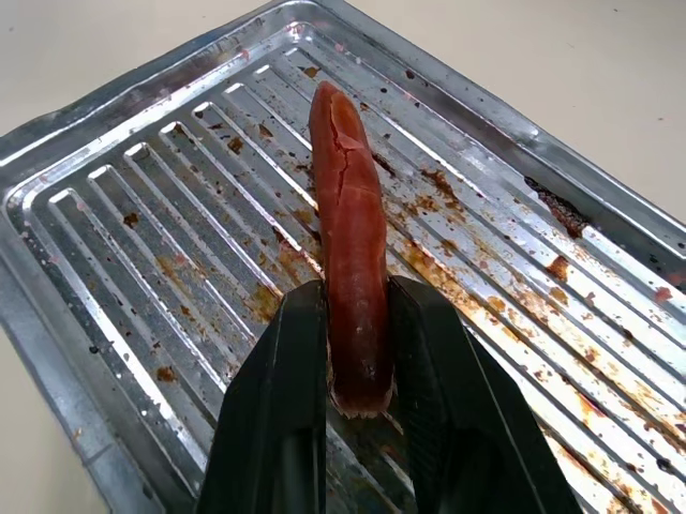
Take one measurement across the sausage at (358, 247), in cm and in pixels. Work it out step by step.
Physical span ≈ 1.5 cm
Opposite edges: (323, 250), (385, 245)
Span in the image = √((385 − 323)² + (250 − 245)²) = 62 px
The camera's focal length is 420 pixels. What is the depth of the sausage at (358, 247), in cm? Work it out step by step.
Depth = focal length × physical span / span in the image = 420 × 1.5 / 62 = 10.2 cm
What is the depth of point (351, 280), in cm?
9.7
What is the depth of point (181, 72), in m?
0.154
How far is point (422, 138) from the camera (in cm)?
14.9
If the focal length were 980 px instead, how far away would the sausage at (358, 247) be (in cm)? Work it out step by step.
Depth = focal length × physical span / span in the image = 980 × 1.5 / 62 = 23.7 cm
